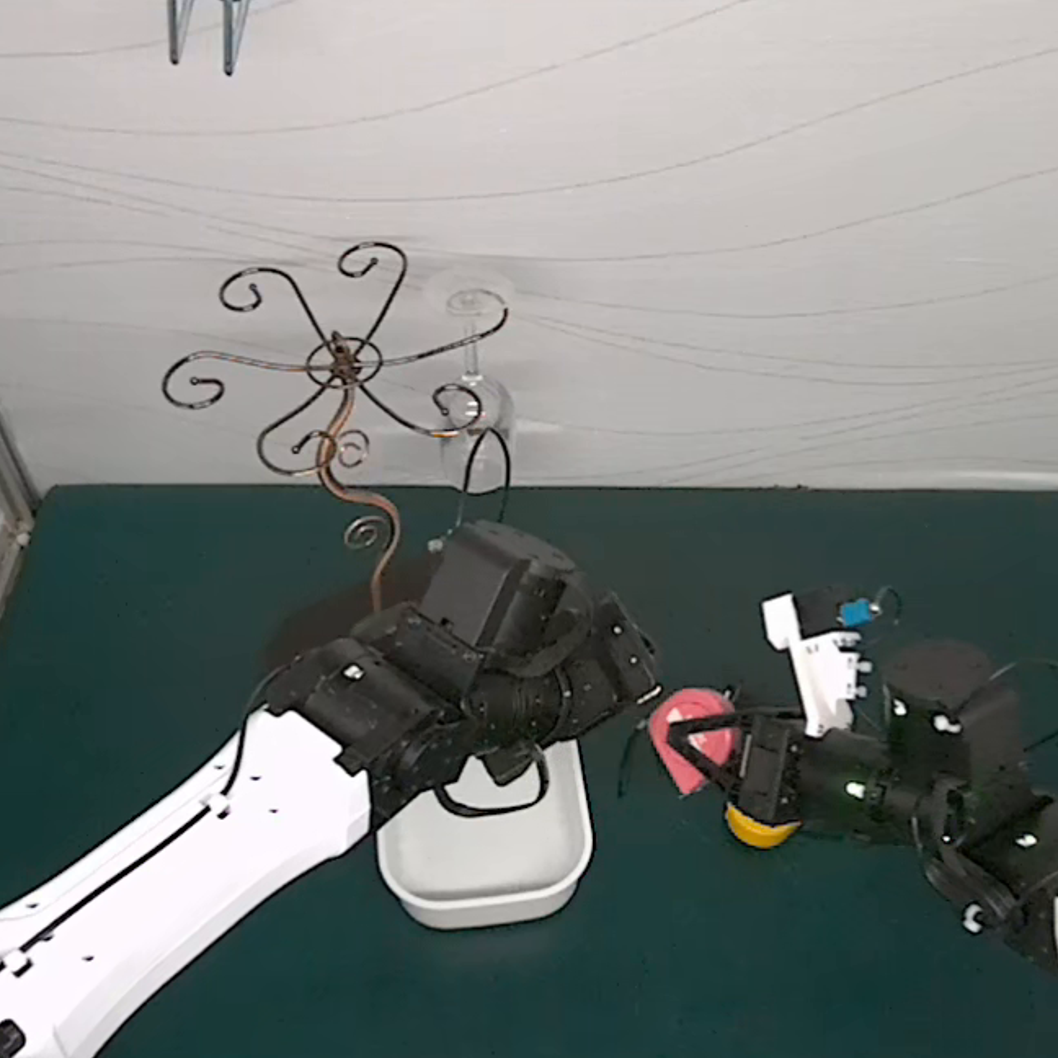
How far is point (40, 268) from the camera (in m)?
1.04
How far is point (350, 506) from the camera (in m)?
0.99
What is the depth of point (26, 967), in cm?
44.2
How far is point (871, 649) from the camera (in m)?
0.74
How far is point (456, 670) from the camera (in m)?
0.59
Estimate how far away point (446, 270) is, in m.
0.92
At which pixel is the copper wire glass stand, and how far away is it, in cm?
(350, 369), 88.2 cm
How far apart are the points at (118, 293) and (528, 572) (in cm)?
64.5
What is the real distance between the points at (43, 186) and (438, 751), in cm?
70.0
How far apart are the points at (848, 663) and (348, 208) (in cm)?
59.0
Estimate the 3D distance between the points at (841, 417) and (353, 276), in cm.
53.3
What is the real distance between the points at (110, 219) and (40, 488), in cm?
34.7
